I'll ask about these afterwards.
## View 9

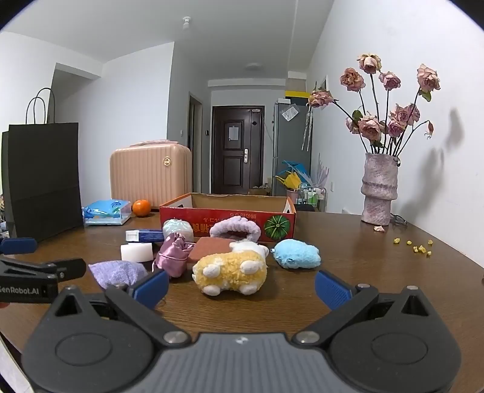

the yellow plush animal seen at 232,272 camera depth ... 29.4 cm
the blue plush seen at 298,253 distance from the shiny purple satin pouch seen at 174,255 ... 20.5 cm
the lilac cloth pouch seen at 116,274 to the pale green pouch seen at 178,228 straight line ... 19.3 cm
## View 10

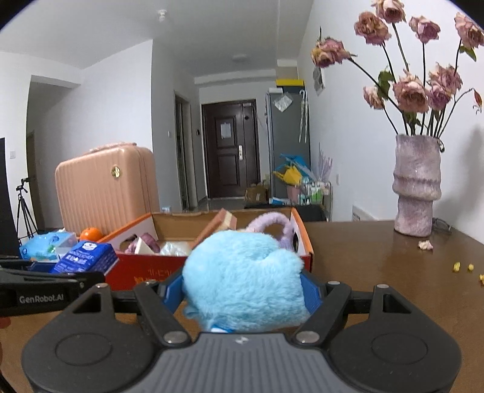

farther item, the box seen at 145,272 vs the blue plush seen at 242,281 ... the box
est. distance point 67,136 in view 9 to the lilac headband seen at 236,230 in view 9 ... 57.2 cm
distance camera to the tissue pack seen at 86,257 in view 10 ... 17.6 cm
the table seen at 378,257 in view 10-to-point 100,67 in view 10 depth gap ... 190.4 cm
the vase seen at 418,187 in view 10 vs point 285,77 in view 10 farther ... point 285,77 in view 10
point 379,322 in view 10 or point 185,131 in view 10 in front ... point 379,322 in view 10
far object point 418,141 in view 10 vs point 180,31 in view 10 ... point 180,31 in view 10
